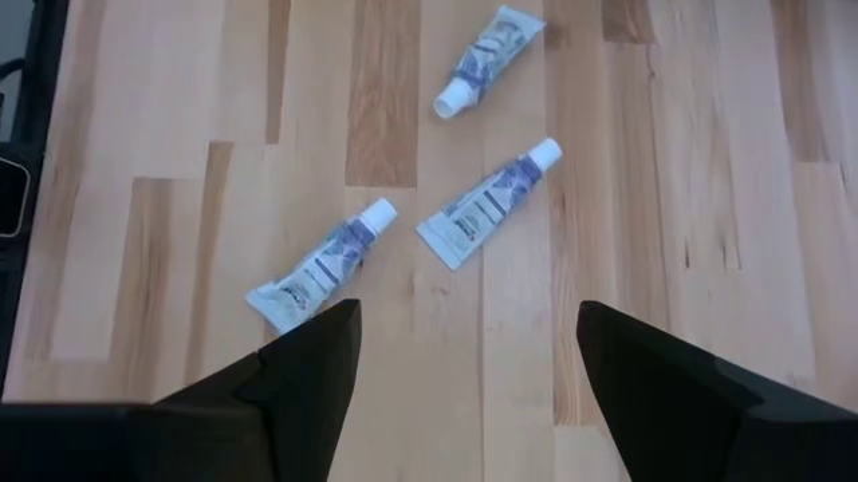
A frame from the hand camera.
The end-effector-frame vertical offset from the gripper line to the small white tube @ <514, 27> comes out to 9.0 cm up.
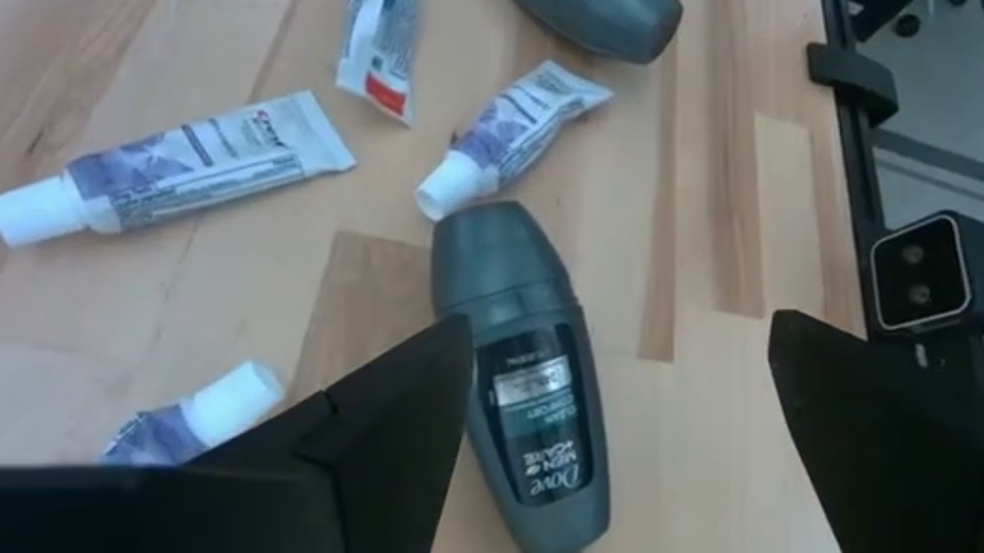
The end-effector-frame vertical offset from the gripper line to the tube @ <229, 156> comes out to 0.7 cm up.
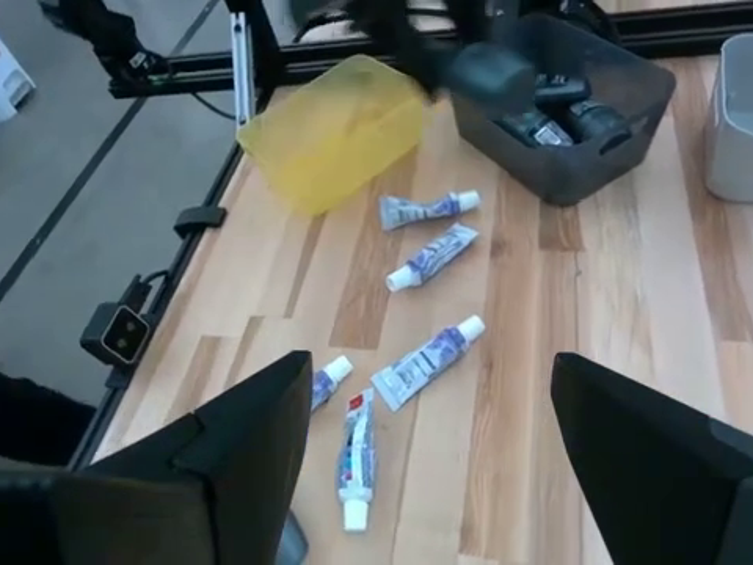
The end-effector-frame vertical offset from the gripper line to the separate tube @ <400, 379> comes out to 16.2 cm down.
